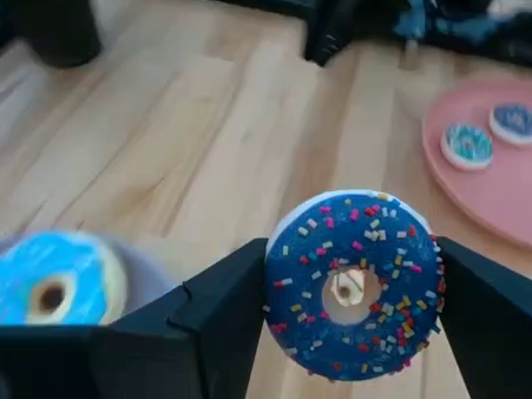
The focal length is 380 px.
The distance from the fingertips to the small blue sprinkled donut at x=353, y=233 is 0.02 meters.
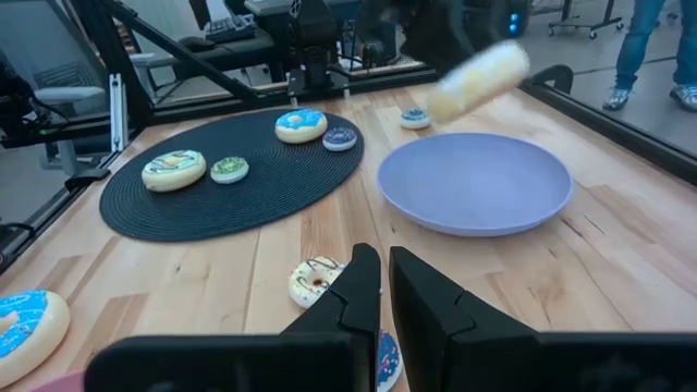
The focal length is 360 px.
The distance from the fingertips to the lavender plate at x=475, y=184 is 0.31 meters.
